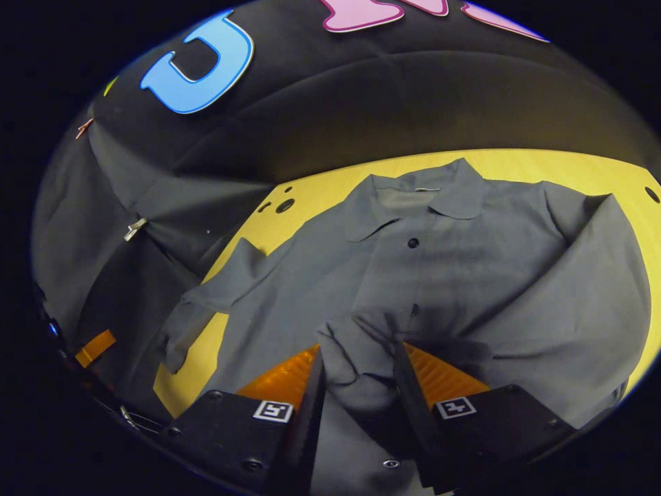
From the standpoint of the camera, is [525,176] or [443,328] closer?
[443,328]

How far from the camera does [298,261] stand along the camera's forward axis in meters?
0.320

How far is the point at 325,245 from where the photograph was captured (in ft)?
1.057

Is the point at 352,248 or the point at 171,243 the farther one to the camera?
the point at 171,243

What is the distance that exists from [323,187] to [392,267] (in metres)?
0.321

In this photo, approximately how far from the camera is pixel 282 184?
65.5 centimetres

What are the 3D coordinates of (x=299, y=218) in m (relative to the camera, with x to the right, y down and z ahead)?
(-0.063, -0.068, 0.446)

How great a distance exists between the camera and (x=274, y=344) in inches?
9.05

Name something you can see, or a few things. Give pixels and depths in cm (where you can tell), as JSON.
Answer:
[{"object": "shirt", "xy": [438, 275], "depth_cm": 20.9}, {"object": "yellow table", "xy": [645, 207]}]

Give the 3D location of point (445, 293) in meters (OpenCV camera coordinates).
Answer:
(0.111, 0.050, 0.188)

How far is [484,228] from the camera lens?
21.5 cm

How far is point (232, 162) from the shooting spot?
0.514 m

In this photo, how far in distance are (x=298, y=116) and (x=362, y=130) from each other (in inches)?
5.12

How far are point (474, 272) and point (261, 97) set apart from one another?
47.0cm

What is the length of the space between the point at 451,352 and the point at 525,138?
0.437m

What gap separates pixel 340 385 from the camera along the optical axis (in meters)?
0.142

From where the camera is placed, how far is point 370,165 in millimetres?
459
